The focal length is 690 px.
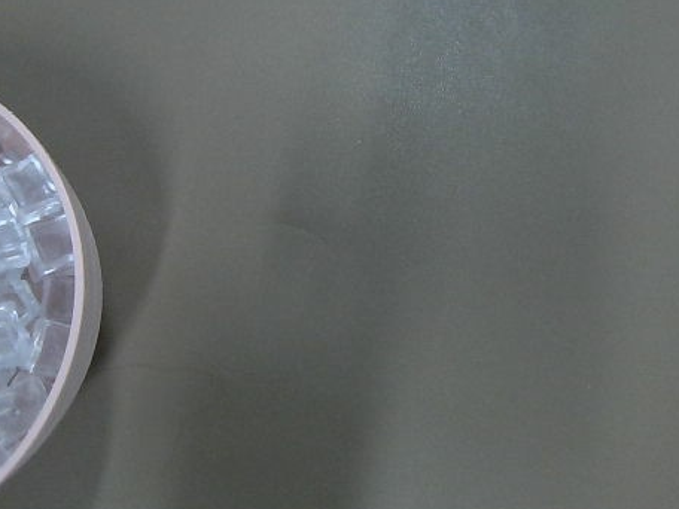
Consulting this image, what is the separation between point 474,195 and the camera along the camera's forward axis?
367 millimetres

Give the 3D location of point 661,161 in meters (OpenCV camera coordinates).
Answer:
(0.173, -0.050, 0.365)

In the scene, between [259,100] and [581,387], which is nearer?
[581,387]

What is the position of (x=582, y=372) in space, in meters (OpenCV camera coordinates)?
(0.125, 0.061, 0.353)

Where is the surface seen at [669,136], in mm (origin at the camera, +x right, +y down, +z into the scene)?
(178, -64, 367)

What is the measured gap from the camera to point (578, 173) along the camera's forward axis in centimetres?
36.7

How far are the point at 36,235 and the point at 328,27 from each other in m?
0.190

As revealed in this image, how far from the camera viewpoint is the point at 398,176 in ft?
1.216

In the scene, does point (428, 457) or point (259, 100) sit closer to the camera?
point (428, 457)

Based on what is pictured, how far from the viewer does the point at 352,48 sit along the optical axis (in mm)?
381

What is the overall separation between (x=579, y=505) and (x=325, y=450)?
0.426 feet

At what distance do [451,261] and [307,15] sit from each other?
0.526ft

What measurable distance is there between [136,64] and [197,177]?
75 mm

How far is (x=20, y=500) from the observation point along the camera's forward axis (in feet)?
1.173

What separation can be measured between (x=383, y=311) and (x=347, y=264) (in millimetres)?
31

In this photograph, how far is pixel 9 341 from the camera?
1.039ft

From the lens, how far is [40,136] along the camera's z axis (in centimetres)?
38.3

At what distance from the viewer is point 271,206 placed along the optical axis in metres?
0.371

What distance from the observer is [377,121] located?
0.375 m

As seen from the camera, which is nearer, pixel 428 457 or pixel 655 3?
pixel 428 457

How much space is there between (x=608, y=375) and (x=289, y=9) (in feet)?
0.862
